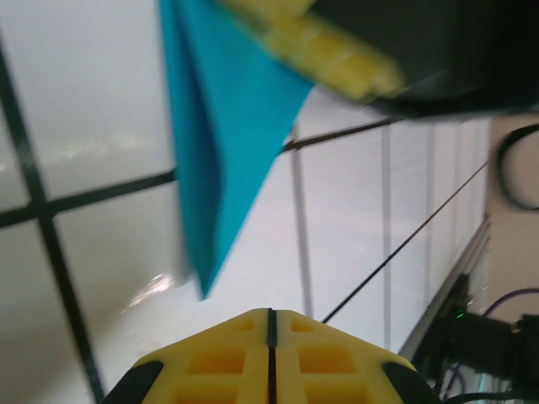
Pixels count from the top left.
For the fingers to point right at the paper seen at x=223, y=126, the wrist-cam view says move up.
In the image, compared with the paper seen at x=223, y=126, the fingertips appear lower.
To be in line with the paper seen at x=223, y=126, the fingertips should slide 1.7 centimetres left.
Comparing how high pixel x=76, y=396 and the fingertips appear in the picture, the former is lower.
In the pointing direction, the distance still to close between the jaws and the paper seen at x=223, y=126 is 4.5 centimetres.
